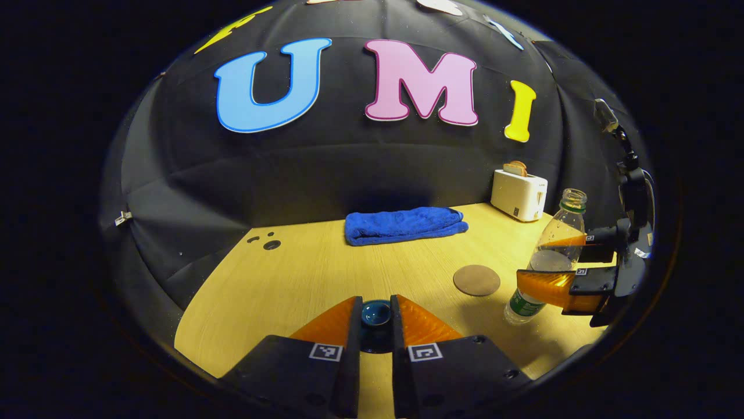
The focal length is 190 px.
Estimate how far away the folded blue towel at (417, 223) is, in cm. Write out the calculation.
True span ~ 34.4 cm
Opposite edges: (344, 230), (462, 220)
Span in the image = sqrt((462 - 344)**2 + (230 - 220)**2) = 118 px
Depth = focal length * true span / span in the image = 190 * 34.4 / 118 = 55.4 cm
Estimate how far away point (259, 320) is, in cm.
22.2
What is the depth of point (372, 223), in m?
0.574
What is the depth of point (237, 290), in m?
0.290
